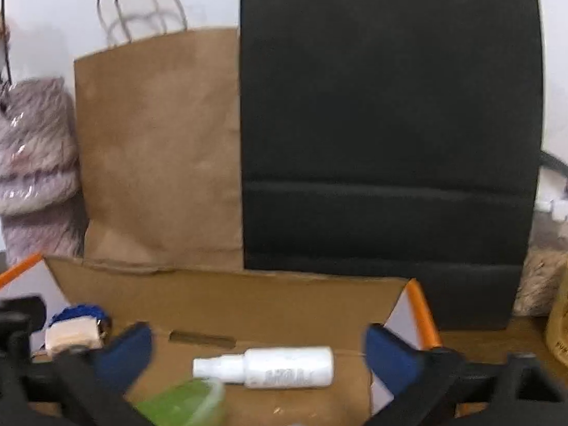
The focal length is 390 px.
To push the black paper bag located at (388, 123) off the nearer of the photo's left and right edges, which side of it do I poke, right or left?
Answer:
left
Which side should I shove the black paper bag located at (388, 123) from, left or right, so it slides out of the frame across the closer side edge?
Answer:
left
